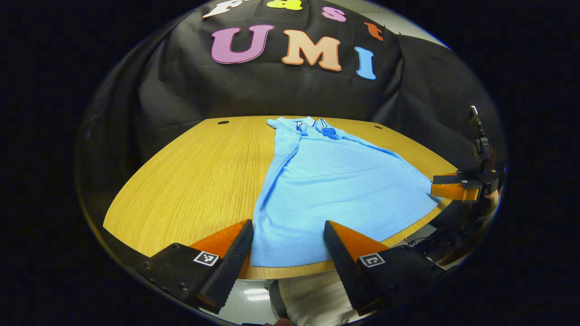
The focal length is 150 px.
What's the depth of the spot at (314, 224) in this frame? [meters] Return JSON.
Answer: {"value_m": 0.160}
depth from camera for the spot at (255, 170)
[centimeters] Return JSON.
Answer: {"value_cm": 26.2}
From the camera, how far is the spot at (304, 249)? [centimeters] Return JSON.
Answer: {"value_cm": 12.9}
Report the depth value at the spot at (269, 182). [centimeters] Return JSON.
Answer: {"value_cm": 21.5}
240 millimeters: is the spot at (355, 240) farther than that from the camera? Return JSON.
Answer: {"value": false}
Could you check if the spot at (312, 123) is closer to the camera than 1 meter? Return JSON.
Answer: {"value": true}
